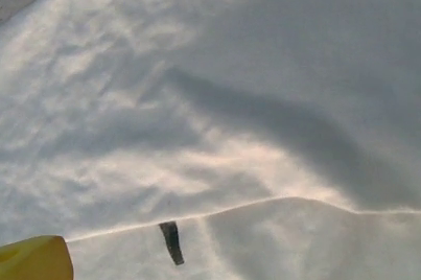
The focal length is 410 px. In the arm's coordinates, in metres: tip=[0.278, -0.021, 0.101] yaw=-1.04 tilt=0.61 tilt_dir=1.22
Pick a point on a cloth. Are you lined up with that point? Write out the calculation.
Cloth: pixel (297, 111)
Where the gripper would land if lowered straight down: (357, 184)
Error right in the picture ≈ -0.027 m
Error up in the picture ≈ 0.031 m
Picture right, in the arm's axes = (cos(yaw), sin(yaw)) = (cos(-1.04), sin(-1.04)) = (0.506, -0.862)
Picture up, in the arm's axes = (-sin(yaw), cos(yaw)) = (0.862, 0.506)
Move = error right × picture right + error up × picture up = -0.027 × (0.506, -0.862) + 0.031 × (0.862, 0.506) = (0.013, 0.039) m
New position = tip + move = (0.278, -0.021) + (0.013, 0.039) = (0.291, 0.018) m
Length of the move = √(0.013² + 0.039²) = 0.041 m
Lined up (within 0.02 m)? 0.041 ≥ 0.02, so no
